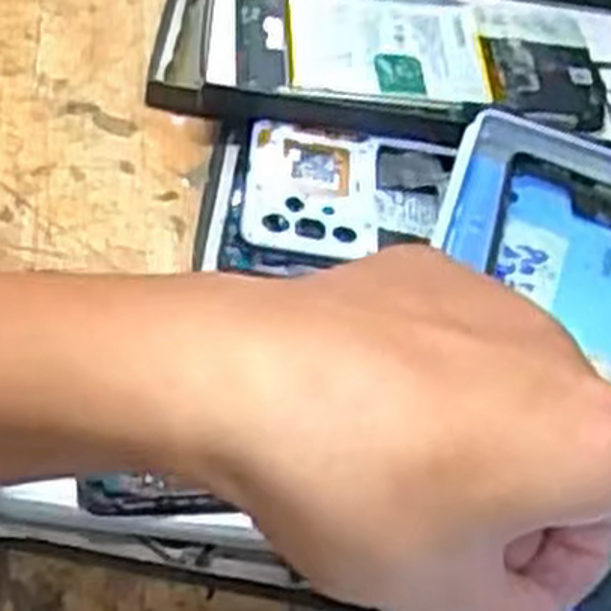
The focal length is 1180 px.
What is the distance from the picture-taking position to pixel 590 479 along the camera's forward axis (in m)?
0.27

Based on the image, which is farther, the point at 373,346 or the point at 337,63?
the point at 337,63

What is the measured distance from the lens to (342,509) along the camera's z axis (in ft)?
0.82

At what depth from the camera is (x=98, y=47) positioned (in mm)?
492

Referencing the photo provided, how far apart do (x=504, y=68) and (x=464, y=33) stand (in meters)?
0.02

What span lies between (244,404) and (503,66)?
0.29 m

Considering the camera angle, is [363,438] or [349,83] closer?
[363,438]

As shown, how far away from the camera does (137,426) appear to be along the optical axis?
0.808 feet

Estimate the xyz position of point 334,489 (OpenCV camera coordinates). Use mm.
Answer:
(6, 37, 248)

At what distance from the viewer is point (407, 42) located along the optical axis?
0.49 meters

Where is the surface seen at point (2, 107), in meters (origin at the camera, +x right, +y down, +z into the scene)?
(-0.123, -0.080, 0.466)

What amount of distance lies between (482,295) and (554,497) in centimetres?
5.1

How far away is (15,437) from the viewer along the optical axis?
259mm

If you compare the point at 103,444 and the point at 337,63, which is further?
the point at 337,63

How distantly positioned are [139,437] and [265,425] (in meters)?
0.03

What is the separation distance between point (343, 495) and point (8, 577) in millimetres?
149

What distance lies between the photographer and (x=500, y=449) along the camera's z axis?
0.26m

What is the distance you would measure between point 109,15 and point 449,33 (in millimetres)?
147

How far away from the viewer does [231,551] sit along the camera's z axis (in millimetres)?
366

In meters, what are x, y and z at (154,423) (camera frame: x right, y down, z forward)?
(-0.031, 0.024, 0.245)

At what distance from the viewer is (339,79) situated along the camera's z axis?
47.3 cm
